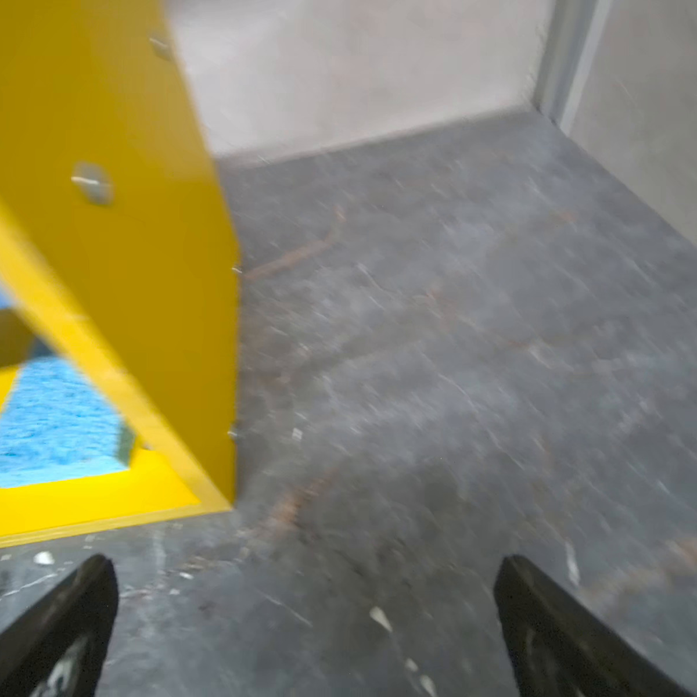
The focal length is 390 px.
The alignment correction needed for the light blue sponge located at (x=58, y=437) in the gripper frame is 5.1 inches left and 1.5 inches down.
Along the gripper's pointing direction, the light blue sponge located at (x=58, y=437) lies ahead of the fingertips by 3.8 inches.
